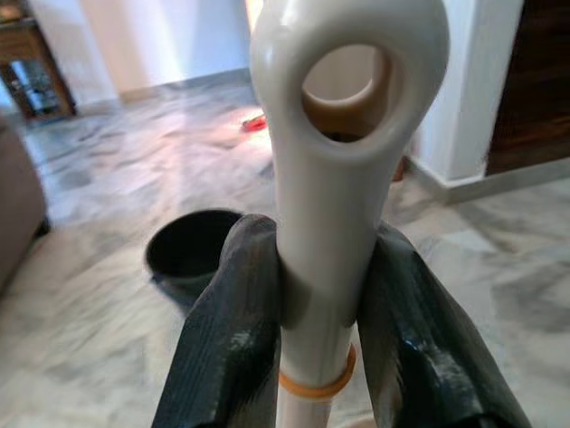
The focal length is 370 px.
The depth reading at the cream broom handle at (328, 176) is 2.4 inches.
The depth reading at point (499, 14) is 39.3 inches.
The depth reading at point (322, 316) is 3.3 inches.
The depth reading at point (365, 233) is 2.8 inches.
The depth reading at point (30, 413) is 36.5 inches.
